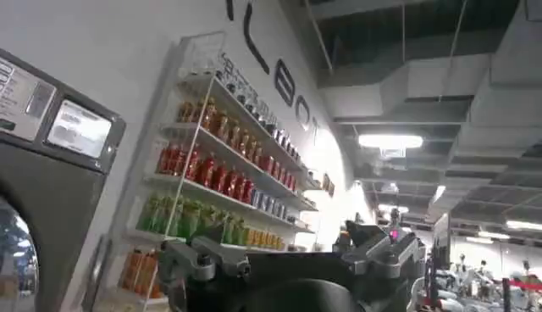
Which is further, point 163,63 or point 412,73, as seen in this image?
point 412,73

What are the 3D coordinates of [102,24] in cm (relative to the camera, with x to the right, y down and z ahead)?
(-82.3, -65.3, 131.3)

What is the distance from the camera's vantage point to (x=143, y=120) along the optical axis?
153.8cm

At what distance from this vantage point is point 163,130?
1.556 meters

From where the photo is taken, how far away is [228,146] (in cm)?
169.6

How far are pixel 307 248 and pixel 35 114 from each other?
3796 mm

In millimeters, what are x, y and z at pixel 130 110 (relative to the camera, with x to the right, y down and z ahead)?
(-758, -263, 1464)

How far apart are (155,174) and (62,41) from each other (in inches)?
27.98

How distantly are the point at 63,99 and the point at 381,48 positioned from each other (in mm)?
3845

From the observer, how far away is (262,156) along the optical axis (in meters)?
2.295

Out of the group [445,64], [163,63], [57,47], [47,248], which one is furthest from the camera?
[445,64]

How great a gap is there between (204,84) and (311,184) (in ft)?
6.909

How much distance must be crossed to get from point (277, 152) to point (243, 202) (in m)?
0.618

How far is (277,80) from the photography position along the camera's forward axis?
9.505 feet

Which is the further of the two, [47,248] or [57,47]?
[57,47]

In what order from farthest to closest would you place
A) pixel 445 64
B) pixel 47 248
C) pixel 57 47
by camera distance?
pixel 445 64 > pixel 57 47 > pixel 47 248

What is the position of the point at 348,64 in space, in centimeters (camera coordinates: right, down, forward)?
(104.4, -132.3, 379.8)

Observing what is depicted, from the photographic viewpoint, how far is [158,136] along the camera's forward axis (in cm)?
155.8

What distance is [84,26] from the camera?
1243mm

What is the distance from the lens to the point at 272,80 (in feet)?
9.205

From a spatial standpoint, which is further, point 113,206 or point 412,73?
point 412,73

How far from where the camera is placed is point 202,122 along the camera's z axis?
62.42 inches

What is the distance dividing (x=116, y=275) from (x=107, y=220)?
0.287 metres
